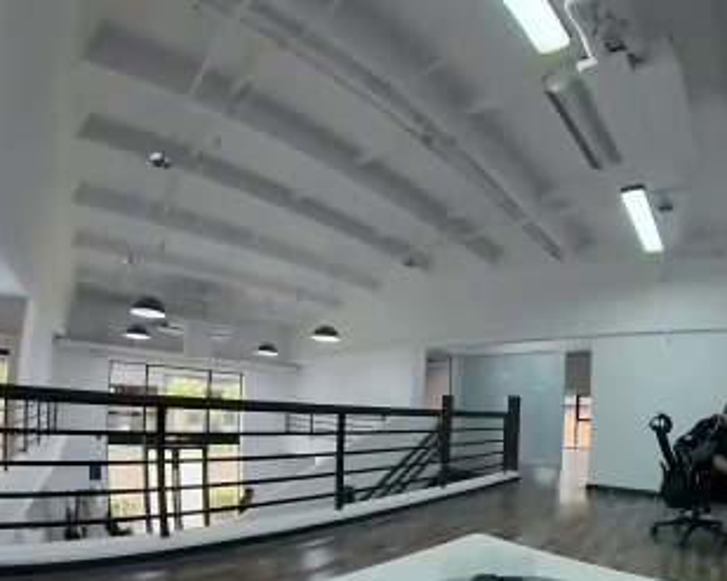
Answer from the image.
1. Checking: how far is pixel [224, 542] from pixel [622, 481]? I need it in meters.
4.179
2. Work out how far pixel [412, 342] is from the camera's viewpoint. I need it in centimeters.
602.8
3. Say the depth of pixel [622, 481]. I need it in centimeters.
297.4
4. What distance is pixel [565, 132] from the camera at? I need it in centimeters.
274.1
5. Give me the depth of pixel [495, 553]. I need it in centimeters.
43.3
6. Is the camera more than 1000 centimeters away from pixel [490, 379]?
no
